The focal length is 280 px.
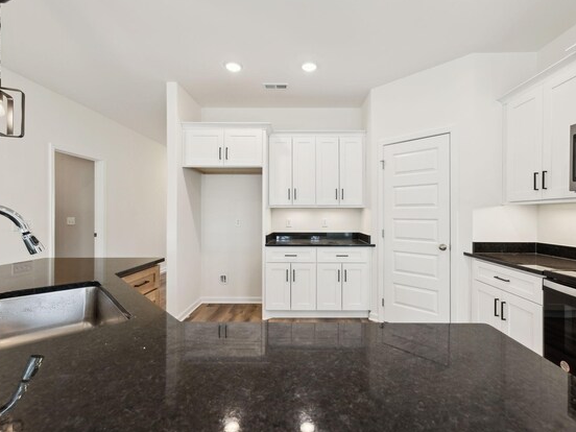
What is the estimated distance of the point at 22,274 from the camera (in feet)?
5.16

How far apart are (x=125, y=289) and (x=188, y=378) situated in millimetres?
893

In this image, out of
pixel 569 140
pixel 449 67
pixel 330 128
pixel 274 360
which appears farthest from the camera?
pixel 330 128

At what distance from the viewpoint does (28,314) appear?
49.7 inches

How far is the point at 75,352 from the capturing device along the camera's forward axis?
70 cm

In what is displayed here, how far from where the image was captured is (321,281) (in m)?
3.36

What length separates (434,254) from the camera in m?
2.72

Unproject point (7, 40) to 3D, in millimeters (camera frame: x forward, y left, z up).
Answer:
(2484, 2329, 1466)

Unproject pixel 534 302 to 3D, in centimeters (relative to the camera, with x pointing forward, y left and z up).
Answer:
(174, -159, -55)

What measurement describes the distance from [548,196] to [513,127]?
0.69 meters

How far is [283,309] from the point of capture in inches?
134

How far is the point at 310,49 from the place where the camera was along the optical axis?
101 inches

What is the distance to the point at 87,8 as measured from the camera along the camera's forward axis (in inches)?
83.8

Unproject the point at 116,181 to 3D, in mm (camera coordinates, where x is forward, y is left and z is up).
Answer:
(4673, 2734, 557)

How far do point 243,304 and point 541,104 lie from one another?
380cm

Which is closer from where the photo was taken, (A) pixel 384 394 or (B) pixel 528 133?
(A) pixel 384 394

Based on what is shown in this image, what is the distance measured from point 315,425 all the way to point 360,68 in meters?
3.10

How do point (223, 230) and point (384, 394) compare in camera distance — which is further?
point (223, 230)

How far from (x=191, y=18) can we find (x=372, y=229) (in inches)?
104

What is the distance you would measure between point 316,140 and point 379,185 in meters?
1.00

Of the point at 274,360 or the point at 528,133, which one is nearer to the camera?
the point at 274,360

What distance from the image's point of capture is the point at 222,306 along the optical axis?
3890 millimetres

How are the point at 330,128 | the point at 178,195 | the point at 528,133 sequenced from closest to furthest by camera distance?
the point at 528,133
the point at 178,195
the point at 330,128
